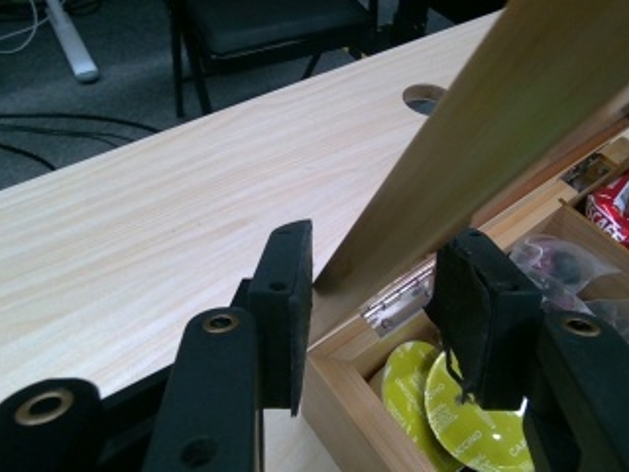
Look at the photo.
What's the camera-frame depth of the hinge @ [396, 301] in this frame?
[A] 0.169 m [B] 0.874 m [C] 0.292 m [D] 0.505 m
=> A
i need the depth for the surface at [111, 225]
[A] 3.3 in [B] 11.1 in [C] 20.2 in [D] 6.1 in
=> B
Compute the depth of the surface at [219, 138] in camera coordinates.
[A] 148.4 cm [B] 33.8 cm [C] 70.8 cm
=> B
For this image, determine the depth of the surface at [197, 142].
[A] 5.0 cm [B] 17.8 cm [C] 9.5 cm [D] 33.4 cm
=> D
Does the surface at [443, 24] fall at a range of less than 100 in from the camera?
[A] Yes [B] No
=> A
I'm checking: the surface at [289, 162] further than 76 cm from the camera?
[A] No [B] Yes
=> A
